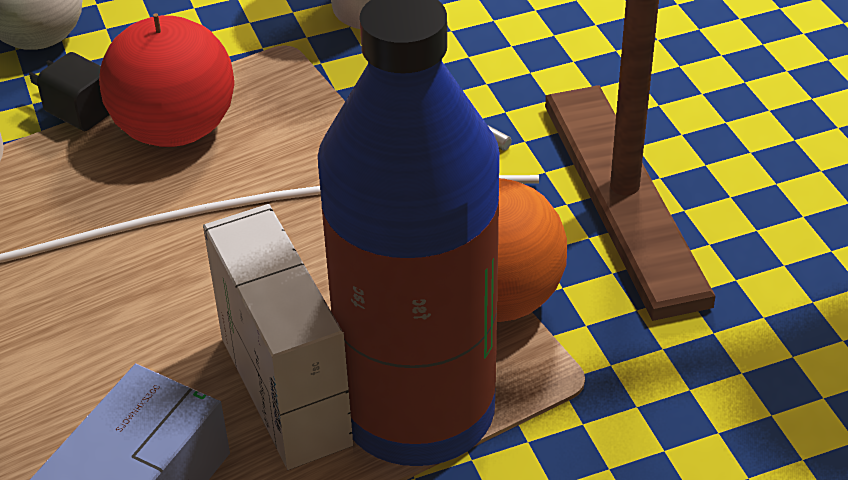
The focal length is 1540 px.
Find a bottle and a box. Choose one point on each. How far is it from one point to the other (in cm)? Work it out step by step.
Bottle: pixel (412, 242), depth ≈ 55.4 cm
Box: pixel (280, 335), depth ≈ 60.1 cm
Offset across the image ≈ 6.4 cm
Depth offset = 60.1 − 55.4 = 4.7 cm
Straight-line distance = √(offset across the image² + depth offset²) = √(6.4² + 4.7²) = 7.9 cm
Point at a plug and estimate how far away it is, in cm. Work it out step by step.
Pixel: (72, 91)
Edges: (58, 59), (90, 128)
Apparent span = √((90 − 58)² + (128 − 59)²) = 76 px
Real span ≈ 4.0 cm
Distance = focal length × real span / apparent span = 1540 × 4.0 / 76 = 81.1 cm
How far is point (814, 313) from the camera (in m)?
0.706
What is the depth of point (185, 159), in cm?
78.9
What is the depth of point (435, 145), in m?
0.539
